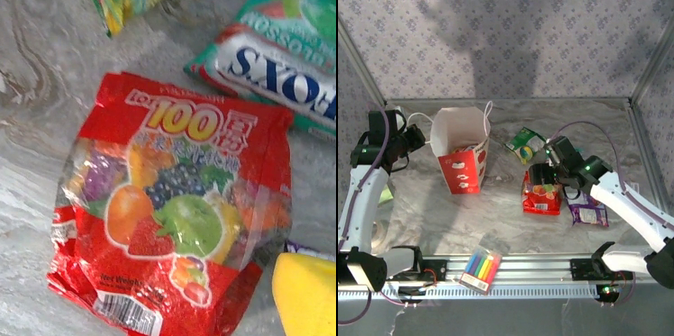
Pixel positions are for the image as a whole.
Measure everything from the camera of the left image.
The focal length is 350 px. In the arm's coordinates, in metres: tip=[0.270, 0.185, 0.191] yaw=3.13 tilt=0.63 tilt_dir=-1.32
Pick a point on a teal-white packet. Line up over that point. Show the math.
Teal-white packet: at (299, 49)
Spot straight below the gripper: (159, 232)
Offset right in the picture ≈ 0.093 m
Offset up in the picture ≈ 0.113 m
Picture right, in the arm's axes = (cos(yaw), sin(yaw)) = (cos(3.13), sin(3.13)) = (-1.000, 0.012)
Picture up, in the arm's axes = (-sin(yaw), cos(yaw)) = (-0.012, -1.000)
Move = offset right × picture right + offset up × picture up = 0.093 × (-1.000, 0.012) + 0.113 × (-0.012, -1.000) = (-0.094, -0.112) m
Goal = tip + move = (0.270, 0.185) + (-0.094, -0.112) = (0.176, 0.073) m
Distance to move = √((-0.094)² + (-0.112)²) = 0.146 m
Lined up to begin with (within 0.02 m)? 0.146 ≥ 0.02, so no
